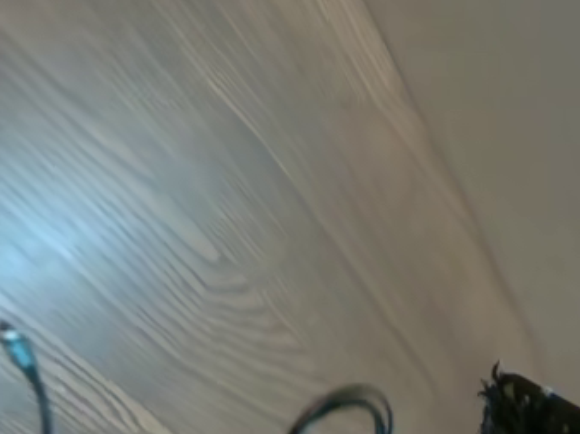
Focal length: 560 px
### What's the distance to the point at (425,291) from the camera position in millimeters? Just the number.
629

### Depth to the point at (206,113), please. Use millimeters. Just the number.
408

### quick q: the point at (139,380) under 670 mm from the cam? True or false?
true

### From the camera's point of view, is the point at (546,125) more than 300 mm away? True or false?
true

